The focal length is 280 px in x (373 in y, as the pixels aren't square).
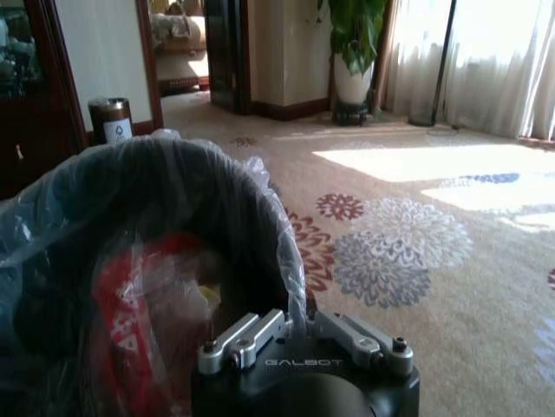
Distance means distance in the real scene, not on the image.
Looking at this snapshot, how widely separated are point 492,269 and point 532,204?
0.554 meters

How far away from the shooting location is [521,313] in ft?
2.423

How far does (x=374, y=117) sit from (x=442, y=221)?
1.614m

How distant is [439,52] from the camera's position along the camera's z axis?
2304 mm

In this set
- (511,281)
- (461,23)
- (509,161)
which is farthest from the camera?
(461,23)

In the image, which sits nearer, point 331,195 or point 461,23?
point 331,195

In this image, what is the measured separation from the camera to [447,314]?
0.738 m

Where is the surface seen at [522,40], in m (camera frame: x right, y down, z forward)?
(1.627, -0.875, 1.885)

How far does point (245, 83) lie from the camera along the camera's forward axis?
2621 millimetres

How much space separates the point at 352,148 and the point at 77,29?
5.842ft

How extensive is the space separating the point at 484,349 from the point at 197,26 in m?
3.923

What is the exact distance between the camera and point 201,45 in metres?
3.713

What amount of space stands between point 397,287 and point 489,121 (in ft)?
6.235

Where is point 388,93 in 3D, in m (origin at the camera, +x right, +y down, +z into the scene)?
(1.050, -0.875, 2.718)

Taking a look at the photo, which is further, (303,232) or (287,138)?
(287,138)

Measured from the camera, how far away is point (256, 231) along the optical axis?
0.208 meters

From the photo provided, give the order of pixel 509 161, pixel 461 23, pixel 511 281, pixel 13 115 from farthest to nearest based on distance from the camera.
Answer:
1. pixel 461 23
2. pixel 509 161
3. pixel 13 115
4. pixel 511 281

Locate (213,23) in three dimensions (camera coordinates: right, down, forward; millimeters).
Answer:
(-673, -1454, 2854)

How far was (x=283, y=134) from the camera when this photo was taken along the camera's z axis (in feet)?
7.059

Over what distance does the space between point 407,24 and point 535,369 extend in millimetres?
2447

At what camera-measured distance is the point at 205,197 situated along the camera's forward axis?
8.51 inches

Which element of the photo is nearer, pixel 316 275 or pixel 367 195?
pixel 316 275

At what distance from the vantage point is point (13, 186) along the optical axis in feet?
4.446
